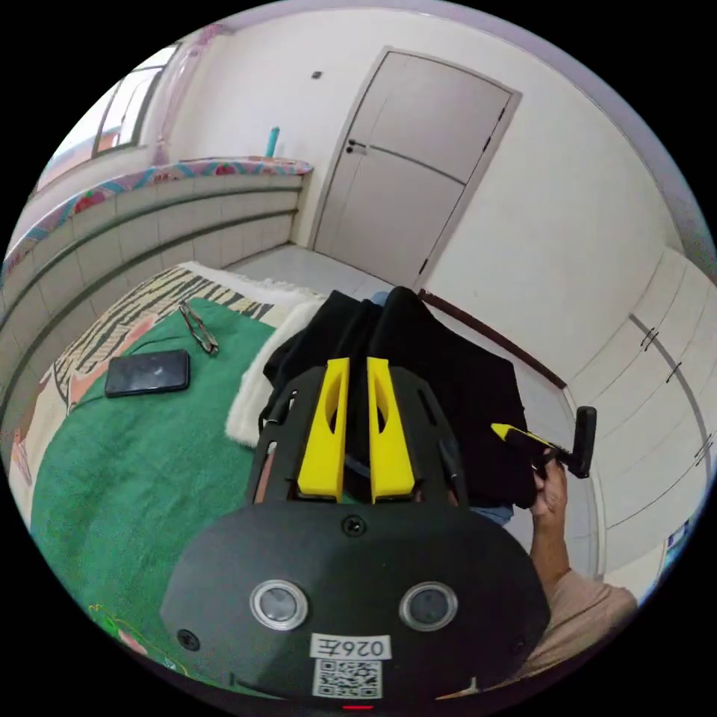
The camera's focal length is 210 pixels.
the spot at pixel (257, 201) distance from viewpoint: 1.153 metres.
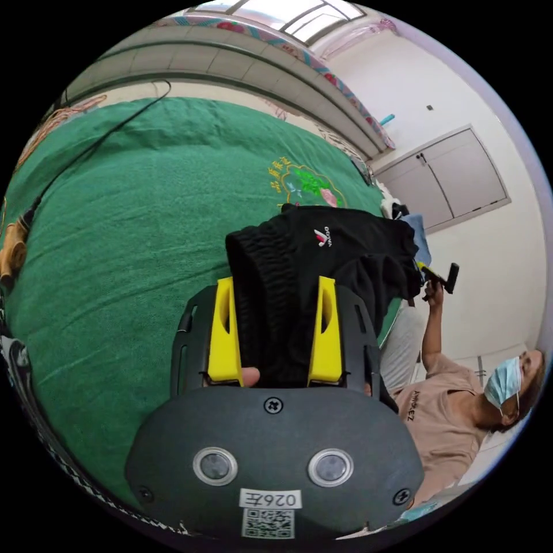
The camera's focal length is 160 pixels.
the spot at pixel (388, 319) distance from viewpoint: 0.463 metres.
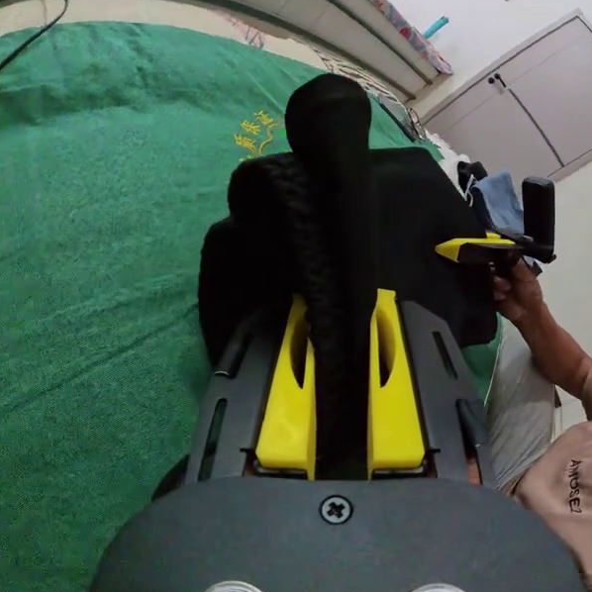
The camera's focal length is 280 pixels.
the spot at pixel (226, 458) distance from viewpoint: 0.065 metres.
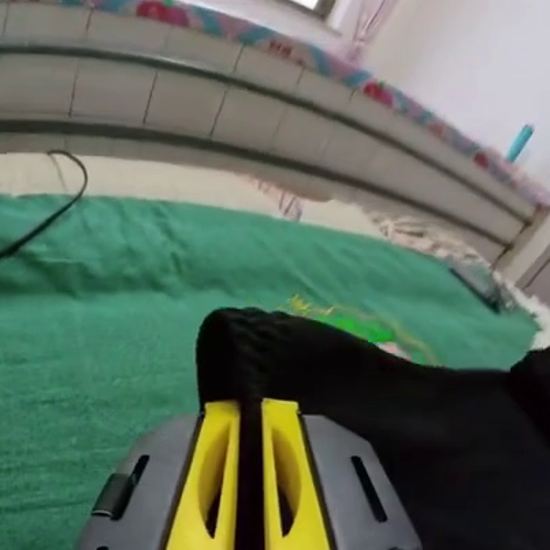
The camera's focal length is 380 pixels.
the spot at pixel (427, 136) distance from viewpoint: 1.724 metres.
